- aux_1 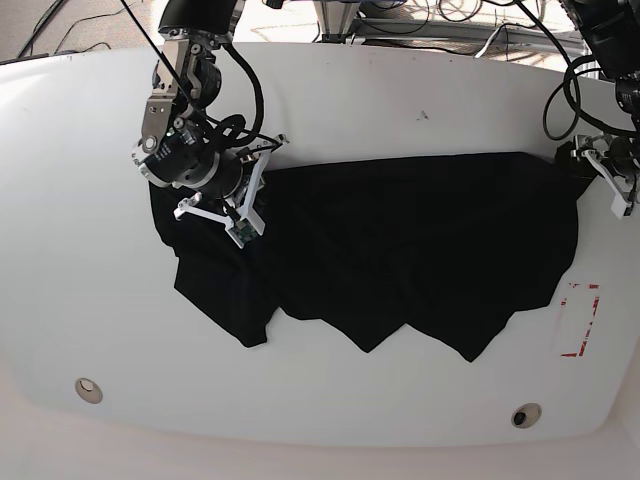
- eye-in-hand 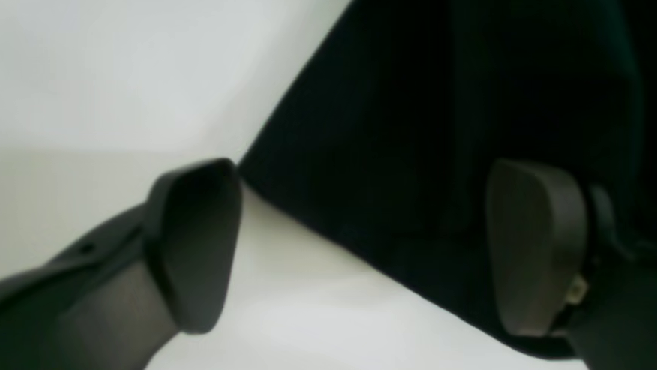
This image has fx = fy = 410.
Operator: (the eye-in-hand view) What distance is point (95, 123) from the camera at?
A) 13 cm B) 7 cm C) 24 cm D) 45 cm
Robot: A) 13 cm
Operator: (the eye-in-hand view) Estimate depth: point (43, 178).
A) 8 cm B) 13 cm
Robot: B) 13 cm
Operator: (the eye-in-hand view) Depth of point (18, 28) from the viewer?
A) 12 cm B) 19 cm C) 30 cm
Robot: A) 12 cm
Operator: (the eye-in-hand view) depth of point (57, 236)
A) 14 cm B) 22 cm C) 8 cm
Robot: A) 14 cm
